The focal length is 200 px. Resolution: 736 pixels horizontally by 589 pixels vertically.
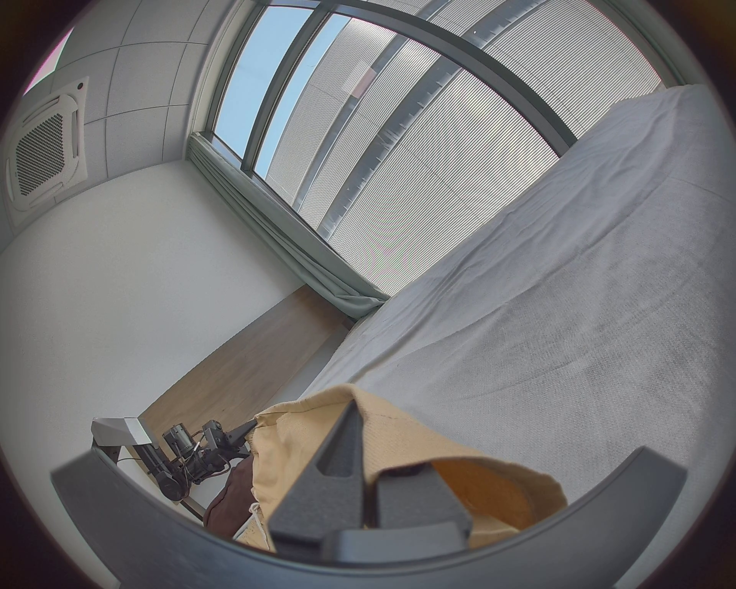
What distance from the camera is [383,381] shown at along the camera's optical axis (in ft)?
1.322

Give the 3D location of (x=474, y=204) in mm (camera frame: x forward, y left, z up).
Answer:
(860, -527, 443)

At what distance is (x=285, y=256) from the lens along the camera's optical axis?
4.331 ft

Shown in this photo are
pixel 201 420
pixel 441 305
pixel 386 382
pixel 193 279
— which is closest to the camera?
pixel 386 382

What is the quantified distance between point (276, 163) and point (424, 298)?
140.8 cm

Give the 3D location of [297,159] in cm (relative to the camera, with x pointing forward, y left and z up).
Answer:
(112.8, 46.8, 90.3)

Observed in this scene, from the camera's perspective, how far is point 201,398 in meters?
0.689

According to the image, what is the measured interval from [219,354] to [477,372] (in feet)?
3.688

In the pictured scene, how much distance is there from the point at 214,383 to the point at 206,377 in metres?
0.048

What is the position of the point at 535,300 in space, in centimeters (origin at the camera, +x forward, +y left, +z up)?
(21.7, -22.5, -0.8)

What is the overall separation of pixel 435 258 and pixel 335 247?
645 millimetres

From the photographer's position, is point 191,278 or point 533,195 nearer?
point 533,195

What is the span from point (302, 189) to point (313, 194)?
10.1 cm

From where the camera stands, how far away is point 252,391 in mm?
846

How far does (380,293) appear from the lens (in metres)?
1.247

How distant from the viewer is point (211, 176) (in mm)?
1315

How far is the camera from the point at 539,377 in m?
0.141

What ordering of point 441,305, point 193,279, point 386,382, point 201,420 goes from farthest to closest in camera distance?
point 193,279, point 201,420, point 441,305, point 386,382

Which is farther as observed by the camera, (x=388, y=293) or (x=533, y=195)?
(x=388, y=293)

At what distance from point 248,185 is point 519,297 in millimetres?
1679

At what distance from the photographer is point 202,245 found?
1130 mm

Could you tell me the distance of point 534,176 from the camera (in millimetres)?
667

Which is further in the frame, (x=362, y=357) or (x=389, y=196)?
(x=389, y=196)
